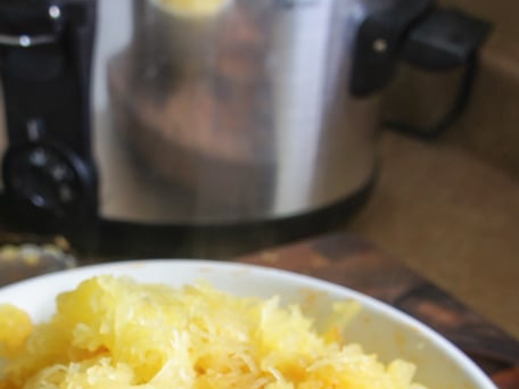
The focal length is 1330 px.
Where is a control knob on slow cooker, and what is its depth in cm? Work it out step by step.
Position in the image: (48, 181)
Endpoints: (5, 157), (88, 205)
Apparent span = √((88 − 5)² + (205 − 157)²) = 96 px
Actual span ≈ 5.4 cm
Depth = focal length × actual span / apparent span = 1330 × 5.4 / 96 = 74.8 cm
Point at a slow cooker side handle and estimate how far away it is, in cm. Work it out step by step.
Position in the image: (418, 50)
Endpoints: (353, 58), (483, 42)
Apparent span = √((483 − 353)² + (58 − 42)²) = 131 px
Actual span ≈ 7.1 cm
Depth = focal length × actual span / apparent span = 1330 × 7.1 / 131 = 72.1 cm
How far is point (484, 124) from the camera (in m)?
0.94
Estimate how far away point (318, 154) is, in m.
0.76
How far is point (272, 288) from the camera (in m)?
0.63
